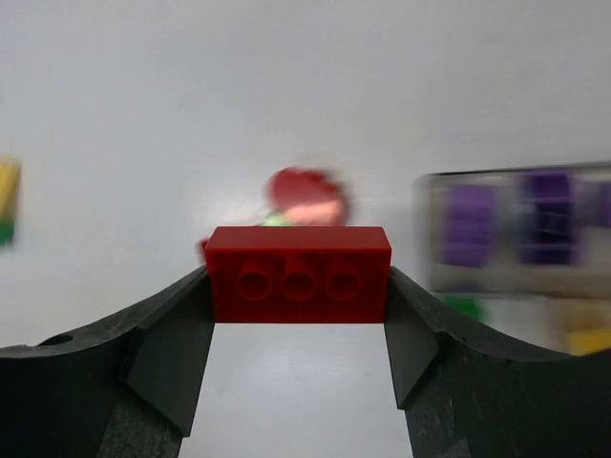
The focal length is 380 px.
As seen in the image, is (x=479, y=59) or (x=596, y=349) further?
(x=479, y=59)

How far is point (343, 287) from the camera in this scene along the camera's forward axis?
0.132m

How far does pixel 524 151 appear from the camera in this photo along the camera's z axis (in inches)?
10.93

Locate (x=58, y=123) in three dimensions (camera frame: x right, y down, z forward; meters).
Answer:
(-0.286, -0.115, 0.415)

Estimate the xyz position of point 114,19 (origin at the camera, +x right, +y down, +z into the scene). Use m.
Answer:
(-0.209, -0.216, 0.388)

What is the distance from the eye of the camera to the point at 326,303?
13.4cm

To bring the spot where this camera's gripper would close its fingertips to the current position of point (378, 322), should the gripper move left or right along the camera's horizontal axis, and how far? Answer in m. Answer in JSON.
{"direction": "right", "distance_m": 0.030}

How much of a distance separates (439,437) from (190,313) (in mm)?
75

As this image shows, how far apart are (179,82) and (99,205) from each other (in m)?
0.158

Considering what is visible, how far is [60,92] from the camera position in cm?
41.3

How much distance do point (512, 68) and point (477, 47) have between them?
0.100 ft

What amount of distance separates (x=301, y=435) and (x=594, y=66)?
1.242ft

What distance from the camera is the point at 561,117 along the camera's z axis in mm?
270

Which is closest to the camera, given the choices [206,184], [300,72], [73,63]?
[300,72]

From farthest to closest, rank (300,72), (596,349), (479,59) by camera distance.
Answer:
(300,72) > (479,59) > (596,349)

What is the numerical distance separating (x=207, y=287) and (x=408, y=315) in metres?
0.069

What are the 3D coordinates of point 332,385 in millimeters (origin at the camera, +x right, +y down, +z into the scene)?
(17, 141, 329)

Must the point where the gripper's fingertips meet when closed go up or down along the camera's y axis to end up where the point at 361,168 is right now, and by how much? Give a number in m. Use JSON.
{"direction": "up", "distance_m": 0.068}

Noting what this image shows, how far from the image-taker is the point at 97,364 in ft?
0.218

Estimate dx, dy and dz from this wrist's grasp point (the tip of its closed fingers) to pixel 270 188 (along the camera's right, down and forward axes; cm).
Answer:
(-3.0, -5.1, 16.4)

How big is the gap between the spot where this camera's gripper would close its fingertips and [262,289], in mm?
22

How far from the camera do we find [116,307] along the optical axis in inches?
15.71

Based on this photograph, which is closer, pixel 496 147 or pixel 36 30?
pixel 496 147

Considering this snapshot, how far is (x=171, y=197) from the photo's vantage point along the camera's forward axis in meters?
0.373

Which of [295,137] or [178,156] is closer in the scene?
[295,137]

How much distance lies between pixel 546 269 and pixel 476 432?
0.219 metres

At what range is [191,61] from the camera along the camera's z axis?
36.1 cm
